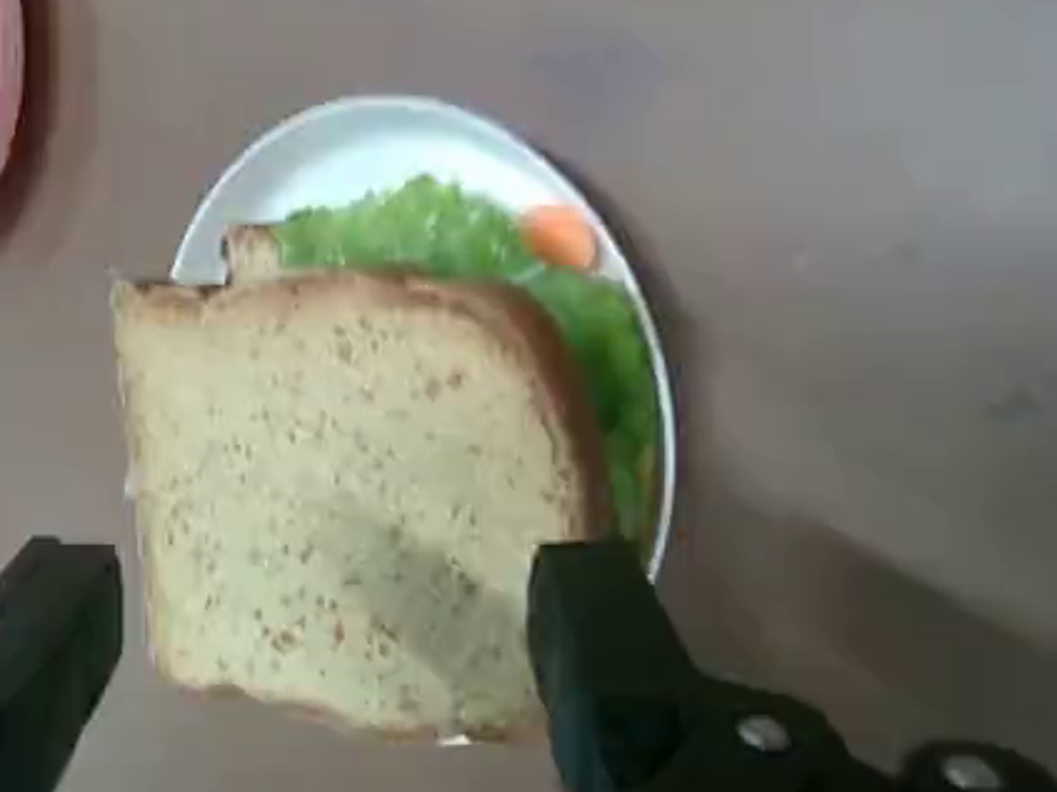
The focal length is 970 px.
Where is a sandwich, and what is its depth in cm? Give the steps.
Location: (348, 480)
Opposite edges: (354, 271), (389, 732)
Size in pixels = √((389 − 354)² + (732 − 271)²) = 462 px
Real size ≈ 10.7 cm
Distance from the camera = focal length × real size ÷ size in pixels = 970 × 10.7 ÷ 462 = 22.5 cm
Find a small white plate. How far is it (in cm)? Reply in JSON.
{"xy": [333, 146], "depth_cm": 29.7}
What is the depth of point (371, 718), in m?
0.225
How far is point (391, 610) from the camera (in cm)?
22.2
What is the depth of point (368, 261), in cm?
25.8
